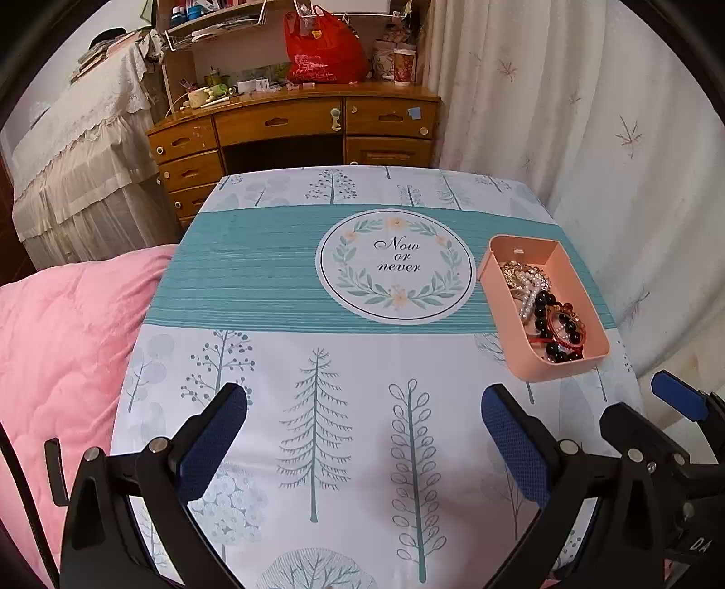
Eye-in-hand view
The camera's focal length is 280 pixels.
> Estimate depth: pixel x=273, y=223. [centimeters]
38 cm.
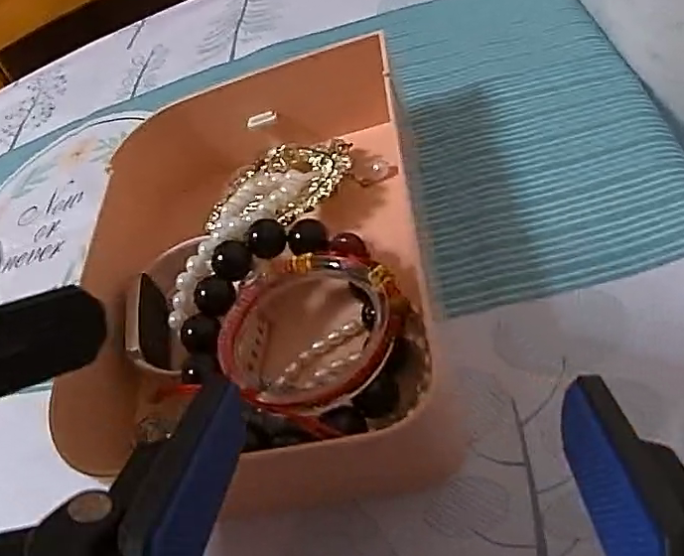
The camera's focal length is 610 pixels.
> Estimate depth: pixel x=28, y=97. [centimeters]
49 cm.
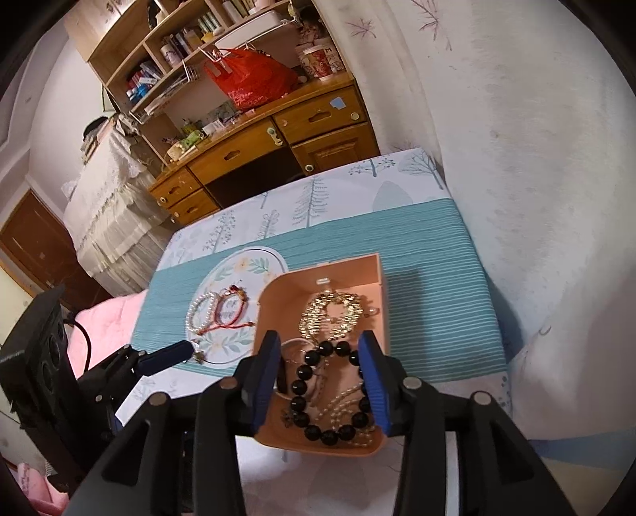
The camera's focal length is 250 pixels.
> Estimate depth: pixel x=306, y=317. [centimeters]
27 cm.
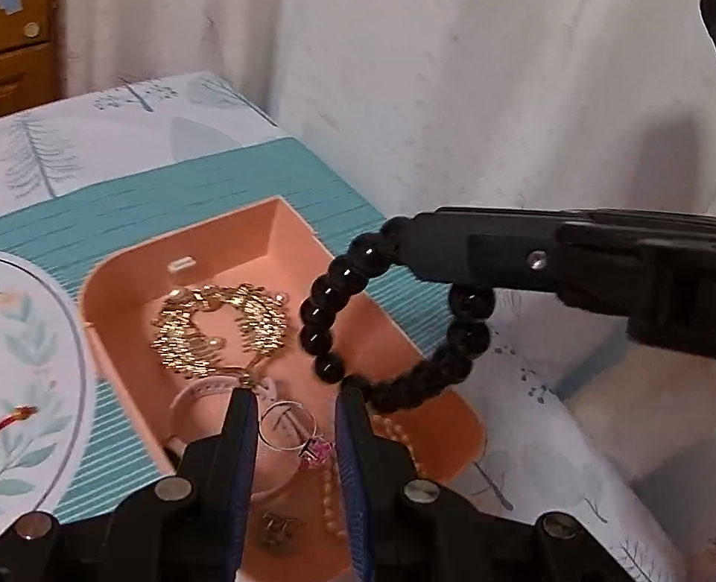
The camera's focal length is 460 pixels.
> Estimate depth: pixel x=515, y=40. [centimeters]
25 cm.
